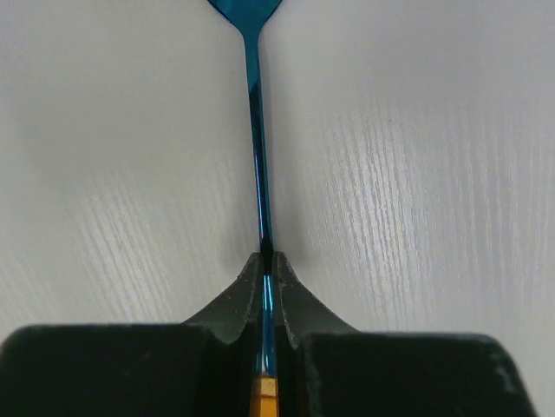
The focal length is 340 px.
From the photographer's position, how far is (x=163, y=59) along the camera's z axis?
0.416ft

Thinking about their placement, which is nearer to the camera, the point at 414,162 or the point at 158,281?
the point at 414,162

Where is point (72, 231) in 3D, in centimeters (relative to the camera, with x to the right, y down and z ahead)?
(-9.2, 0.9, 15.2)

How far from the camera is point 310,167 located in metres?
0.138

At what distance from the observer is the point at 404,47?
0.123m

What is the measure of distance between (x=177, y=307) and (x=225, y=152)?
0.079m

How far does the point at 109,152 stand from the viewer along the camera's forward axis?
139 mm

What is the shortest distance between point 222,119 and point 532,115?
0.120 metres

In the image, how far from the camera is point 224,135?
0.135 m

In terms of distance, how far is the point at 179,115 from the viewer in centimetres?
13.3

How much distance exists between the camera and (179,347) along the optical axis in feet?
0.107

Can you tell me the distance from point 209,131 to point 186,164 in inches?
0.67

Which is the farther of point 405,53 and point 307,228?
point 307,228

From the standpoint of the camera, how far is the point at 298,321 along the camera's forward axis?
7.6cm

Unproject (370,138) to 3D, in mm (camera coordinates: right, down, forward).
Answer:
(37, -29, 134)

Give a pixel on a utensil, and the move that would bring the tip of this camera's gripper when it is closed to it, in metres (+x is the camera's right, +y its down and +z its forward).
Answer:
(257, 139), offset (-0.004, -0.048, -0.015)

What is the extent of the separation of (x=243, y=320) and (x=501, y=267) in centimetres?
12.9
